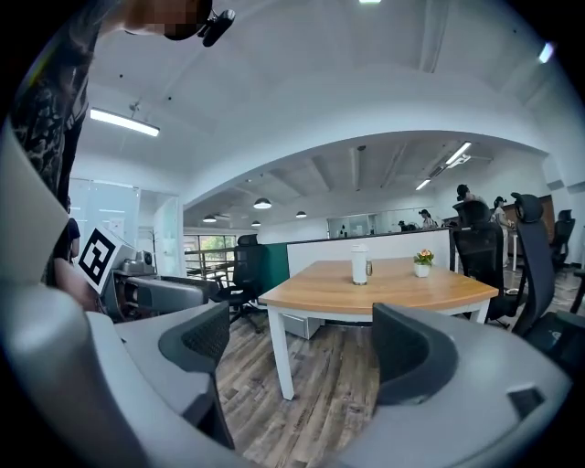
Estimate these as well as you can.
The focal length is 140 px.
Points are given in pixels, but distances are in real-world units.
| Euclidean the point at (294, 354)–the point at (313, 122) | 276 cm. |
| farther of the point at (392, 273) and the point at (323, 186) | The point at (323, 186). |
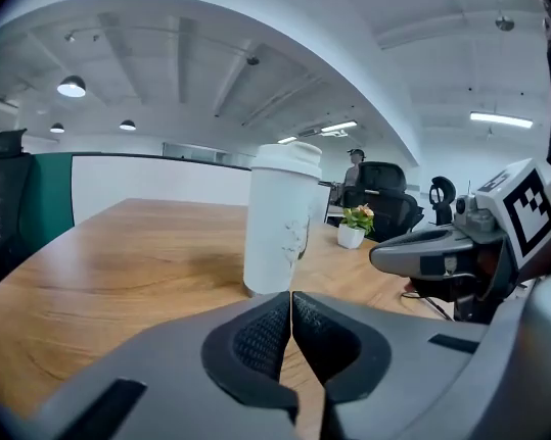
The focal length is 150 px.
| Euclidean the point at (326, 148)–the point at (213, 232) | 558 cm. |
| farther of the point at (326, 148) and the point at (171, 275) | The point at (326, 148). |
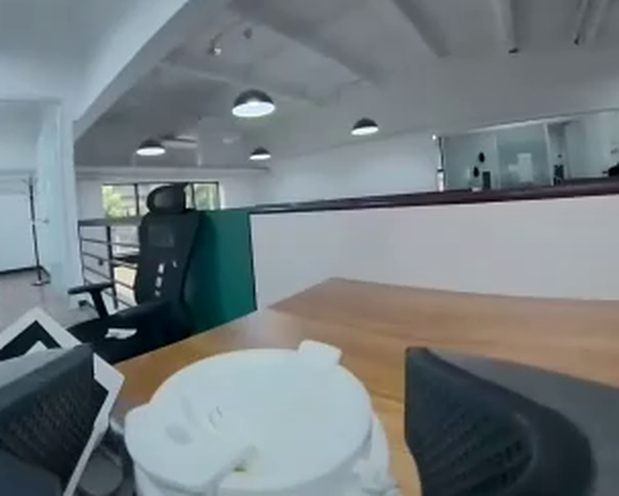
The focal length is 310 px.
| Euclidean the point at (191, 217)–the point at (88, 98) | 236 cm. |
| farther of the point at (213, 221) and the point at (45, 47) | The point at (45, 47). |
